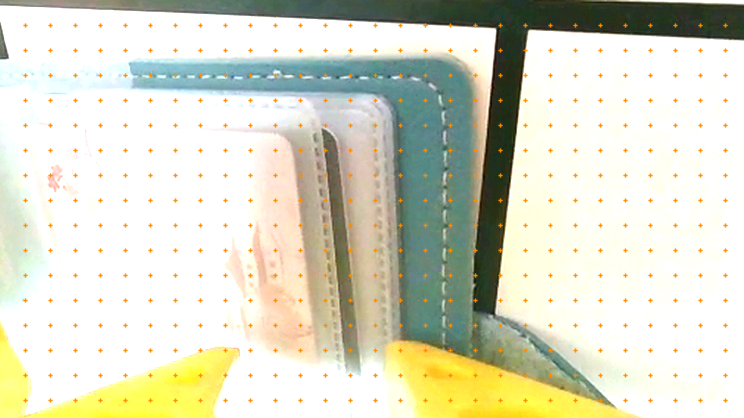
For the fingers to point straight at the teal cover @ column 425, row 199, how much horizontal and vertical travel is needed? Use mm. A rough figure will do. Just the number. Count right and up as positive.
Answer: 17, 29
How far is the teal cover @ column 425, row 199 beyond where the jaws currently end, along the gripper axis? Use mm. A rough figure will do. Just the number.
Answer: 6
